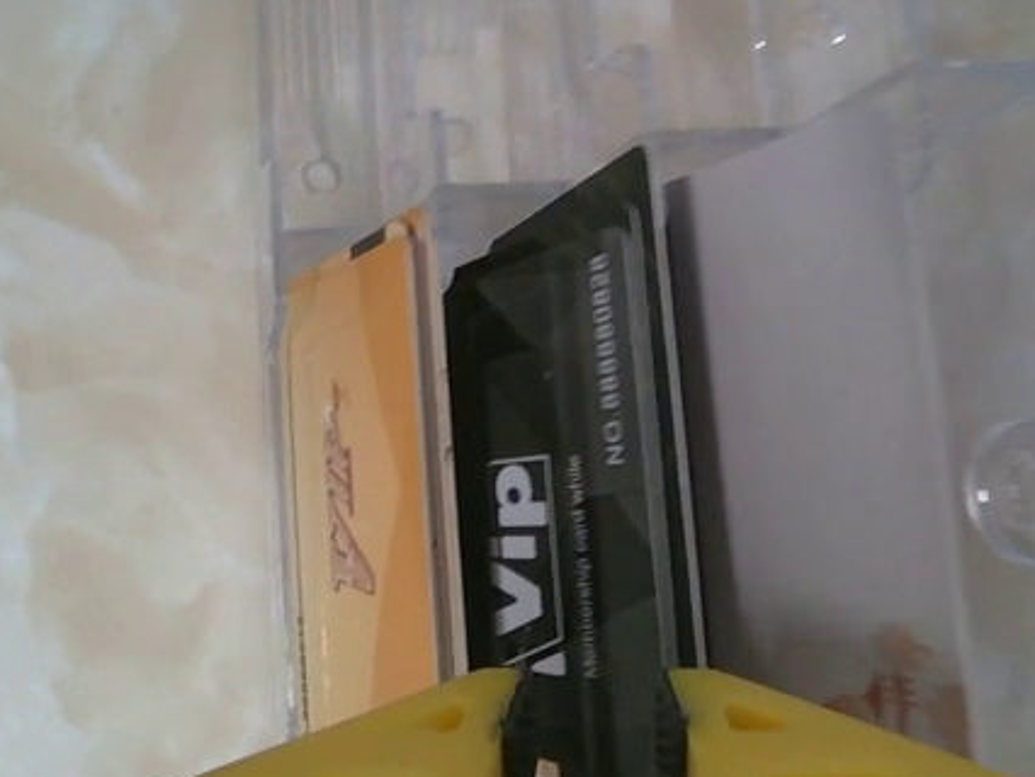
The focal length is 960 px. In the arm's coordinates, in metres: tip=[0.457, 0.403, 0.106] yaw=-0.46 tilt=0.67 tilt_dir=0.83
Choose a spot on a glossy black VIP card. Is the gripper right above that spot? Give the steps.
Glossy black VIP card: at (569, 443)
Spot straight below the gripper: (535, 667)
Error right in the picture ~ 0.004 m
Error up in the picture ~ 0.031 m
Picture right, in the arm's axes = (cos(yaw), sin(yaw)) = (cos(-0.46), sin(-0.46)) = (0.896, -0.444)
Picture up, in the arm's axes = (-sin(yaw), cos(yaw)) = (0.444, 0.896)
Move = error right * picture right + error up * picture up = 0.004 * (0.896, -0.444) + 0.031 * (0.444, 0.896) = (0.017, 0.026) m
New position = tip + move = (0.457, 0.403) + (0.017, 0.026) = (0.474, 0.429) m
Distance to move = sqrt(0.017**2 + 0.026**2) = 0.031 m
Lined up (within 0.02 m)? 0.031 >= 0.02, so no
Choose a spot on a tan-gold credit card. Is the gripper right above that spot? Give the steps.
Tan-gold credit card: at (358, 489)
Spot straight below the gripper: (535, 667)
Error right in the picture ~ -0.025 m
Error up in the picture ~ 0.025 m
Picture right, in the arm's axes = (cos(yaw), sin(yaw)) = (cos(-0.46), sin(-0.46)) = (0.896, -0.444)
Picture up, in the arm's axes = (-sin(yaw), cos(yaw)) = (0.444, 0.896)
Move = error right * picture right + error up * picture up = -0.025 * (0.896, -0.444) + 0.025 * (0.444, 0.896) = (-0.011, 0.034) m
New position = tip + move = (0.457, 0.403) + (-0.011, 0.034) = (0.446, 0.437) m
Distance to move = sqrt((-0.011)**2 + 0.034**2) = 0.036 m
Lined up (within 0.02 m)? 0.036 >= 0.02, so no
